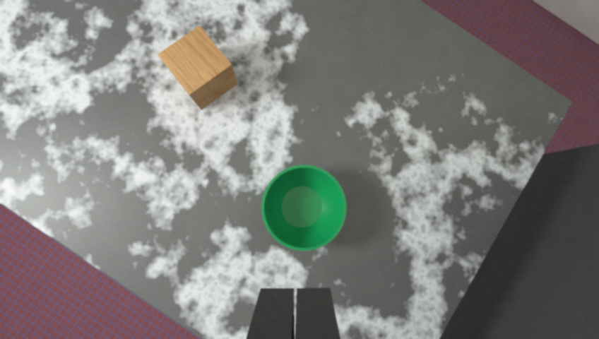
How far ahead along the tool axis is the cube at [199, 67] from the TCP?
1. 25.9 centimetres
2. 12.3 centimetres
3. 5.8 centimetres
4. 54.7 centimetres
1. 25.9 centimetres
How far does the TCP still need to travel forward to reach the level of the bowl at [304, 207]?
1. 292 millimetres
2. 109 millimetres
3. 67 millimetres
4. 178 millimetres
1. 292 millimetres
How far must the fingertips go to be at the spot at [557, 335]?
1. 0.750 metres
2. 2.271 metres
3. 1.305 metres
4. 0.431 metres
4. 0.431 metres
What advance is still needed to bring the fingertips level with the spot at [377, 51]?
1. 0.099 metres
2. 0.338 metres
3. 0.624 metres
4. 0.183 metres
2. 0.338 metres
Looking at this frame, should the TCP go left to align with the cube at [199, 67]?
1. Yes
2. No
1. Yes
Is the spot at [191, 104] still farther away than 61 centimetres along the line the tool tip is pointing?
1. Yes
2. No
2. No
